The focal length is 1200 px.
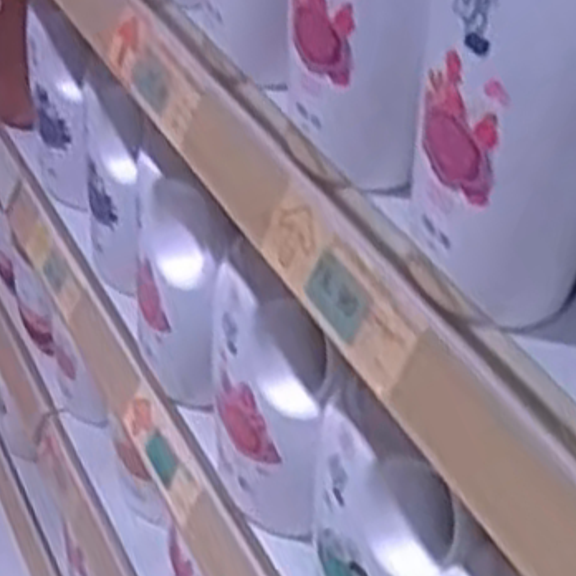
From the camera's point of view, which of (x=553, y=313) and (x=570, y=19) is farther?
(x=553, y=313)

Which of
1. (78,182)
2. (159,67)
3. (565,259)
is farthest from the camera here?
(78,182)

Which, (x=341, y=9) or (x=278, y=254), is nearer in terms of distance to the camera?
(x=341, y=9)

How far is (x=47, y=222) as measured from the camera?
0.989m

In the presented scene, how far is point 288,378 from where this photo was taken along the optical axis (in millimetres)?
678

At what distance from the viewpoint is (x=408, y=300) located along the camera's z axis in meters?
0.468

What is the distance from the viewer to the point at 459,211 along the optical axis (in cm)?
43.9

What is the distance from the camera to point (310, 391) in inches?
26.34

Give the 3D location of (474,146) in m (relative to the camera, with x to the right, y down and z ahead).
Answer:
(0.063, -0.048, 0.417)

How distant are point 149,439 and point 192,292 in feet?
0.468

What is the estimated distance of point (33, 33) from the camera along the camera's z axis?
0.916 meters

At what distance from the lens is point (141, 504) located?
3.638ft

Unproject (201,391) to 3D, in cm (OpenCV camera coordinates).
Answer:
(-5.9, 7.1, 82.3)

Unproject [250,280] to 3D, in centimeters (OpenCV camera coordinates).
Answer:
(-2.1, -0.4, 68.2)

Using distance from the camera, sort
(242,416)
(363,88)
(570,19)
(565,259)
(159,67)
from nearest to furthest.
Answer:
1. (570,19)
2. (565,259)
3. (363,88)
4. (159,67)
5. (242,416)

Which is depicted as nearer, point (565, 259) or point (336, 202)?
point (565, 259)

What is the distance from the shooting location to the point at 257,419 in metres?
0.704

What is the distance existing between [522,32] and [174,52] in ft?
0.912

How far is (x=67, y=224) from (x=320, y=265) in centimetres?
52.0

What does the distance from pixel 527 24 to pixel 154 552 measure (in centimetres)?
81.8

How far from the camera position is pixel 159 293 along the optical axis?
2.573 feet

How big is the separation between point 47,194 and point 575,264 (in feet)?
2.159

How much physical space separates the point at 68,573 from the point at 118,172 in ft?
2.428
